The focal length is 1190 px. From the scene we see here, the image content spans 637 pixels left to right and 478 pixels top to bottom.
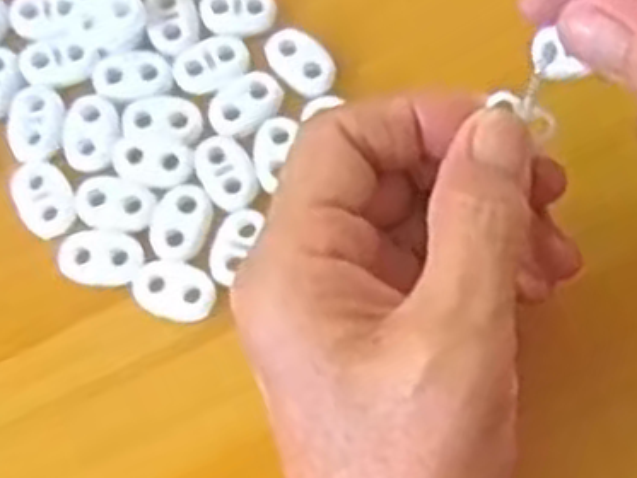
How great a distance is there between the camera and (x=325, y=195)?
0.911 feet

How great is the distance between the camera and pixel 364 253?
11.01 inches

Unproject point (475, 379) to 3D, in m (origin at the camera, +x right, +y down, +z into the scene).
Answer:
(0.033, 0.030, 0.251)

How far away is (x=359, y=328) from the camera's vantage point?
0.864 ft

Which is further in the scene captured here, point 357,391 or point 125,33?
point 125,33

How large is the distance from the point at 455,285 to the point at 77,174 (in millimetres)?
137

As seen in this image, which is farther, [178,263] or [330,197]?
[178,263]

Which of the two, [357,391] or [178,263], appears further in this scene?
[178,263]

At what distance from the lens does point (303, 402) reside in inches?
10.46

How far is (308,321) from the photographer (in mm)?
264

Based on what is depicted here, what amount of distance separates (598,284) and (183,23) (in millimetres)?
143

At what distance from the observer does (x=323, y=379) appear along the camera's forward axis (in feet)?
0.858

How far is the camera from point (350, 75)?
35.5 cm

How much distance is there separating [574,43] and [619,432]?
0.114 m

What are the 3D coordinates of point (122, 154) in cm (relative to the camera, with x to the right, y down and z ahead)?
(-5.5, -2.4, 34.7)

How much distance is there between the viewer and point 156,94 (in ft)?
1.155

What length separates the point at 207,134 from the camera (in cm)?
34.8

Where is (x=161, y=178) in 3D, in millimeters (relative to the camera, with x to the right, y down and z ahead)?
(-44, -17, 345)

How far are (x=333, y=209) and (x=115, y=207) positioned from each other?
0.090m

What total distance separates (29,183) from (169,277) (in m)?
0.049
